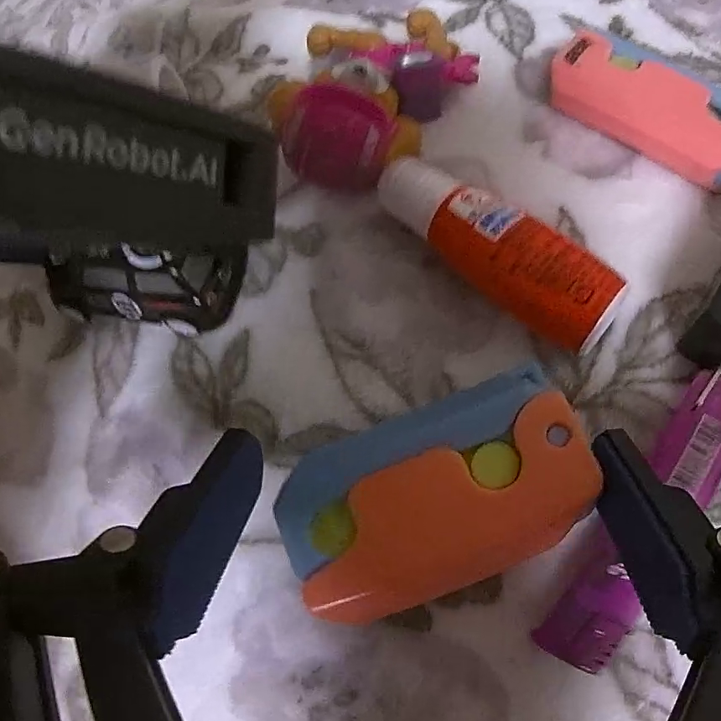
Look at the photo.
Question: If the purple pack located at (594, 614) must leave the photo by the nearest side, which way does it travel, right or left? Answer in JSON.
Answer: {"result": "right"}

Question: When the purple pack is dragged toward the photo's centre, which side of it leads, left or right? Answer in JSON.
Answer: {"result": "left"}

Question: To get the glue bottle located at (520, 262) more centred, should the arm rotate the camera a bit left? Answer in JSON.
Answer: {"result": "no"}

